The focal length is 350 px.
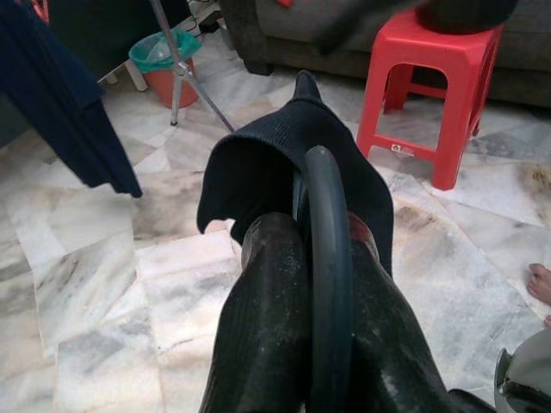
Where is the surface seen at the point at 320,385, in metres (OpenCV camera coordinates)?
(0.007, 0.029, 0.055)

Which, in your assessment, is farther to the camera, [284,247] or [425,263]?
[425,263]

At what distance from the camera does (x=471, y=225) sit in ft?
3.313

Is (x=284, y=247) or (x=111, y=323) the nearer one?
(x=284, y=247)

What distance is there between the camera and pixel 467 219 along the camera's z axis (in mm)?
1025

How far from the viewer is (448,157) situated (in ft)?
3.486

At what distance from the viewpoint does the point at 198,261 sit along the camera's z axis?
1059mm

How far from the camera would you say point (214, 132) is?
1.442m

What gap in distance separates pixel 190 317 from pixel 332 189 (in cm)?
97.5

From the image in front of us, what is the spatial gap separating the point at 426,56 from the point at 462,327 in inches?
27.66

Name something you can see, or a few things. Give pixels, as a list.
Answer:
- dark hanger (328, 259)

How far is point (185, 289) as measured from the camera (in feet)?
3.305

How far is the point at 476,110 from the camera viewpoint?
104.9 cm

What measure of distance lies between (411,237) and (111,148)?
0.913 metres

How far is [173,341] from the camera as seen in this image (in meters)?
0.918

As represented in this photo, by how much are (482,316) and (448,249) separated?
198 mm

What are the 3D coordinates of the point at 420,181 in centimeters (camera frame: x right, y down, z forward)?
(47.0, -8.4, 114.9)

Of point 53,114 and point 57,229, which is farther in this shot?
point 57,229
